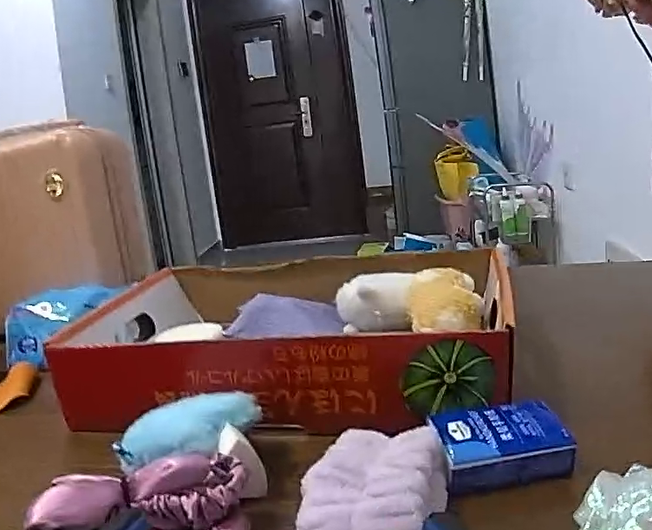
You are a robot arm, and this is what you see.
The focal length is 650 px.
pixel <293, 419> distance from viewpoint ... 1.3 ft
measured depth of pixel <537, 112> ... 7.4 ft
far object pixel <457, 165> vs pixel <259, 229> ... pixel <259, 229>
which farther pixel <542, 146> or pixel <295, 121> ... pixel <295, 121>
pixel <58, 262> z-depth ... 2.3 ft
